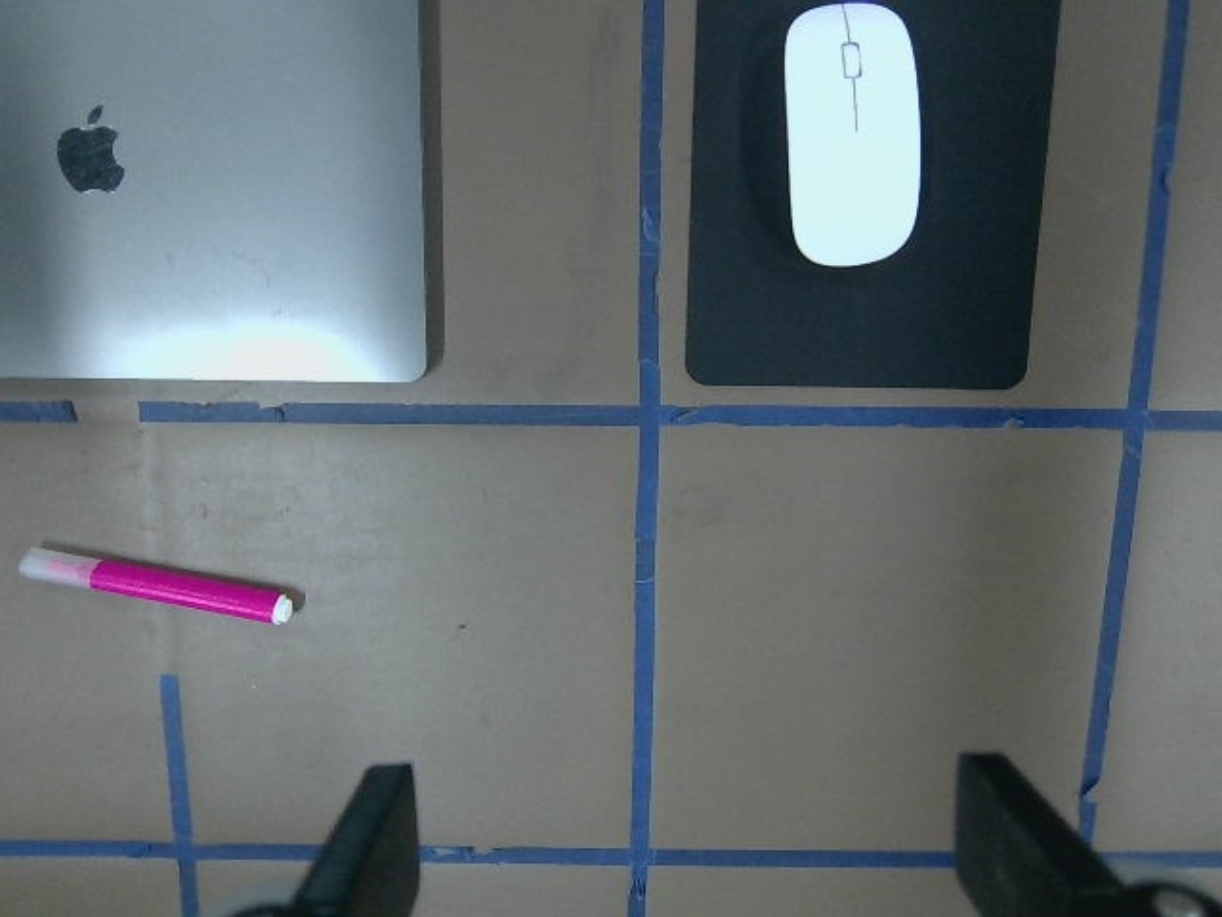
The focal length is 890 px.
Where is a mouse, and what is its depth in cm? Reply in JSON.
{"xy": [850, 62], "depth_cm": 38.3}
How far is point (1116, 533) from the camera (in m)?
0.45
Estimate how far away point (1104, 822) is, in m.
0.47
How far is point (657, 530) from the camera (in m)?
0.45
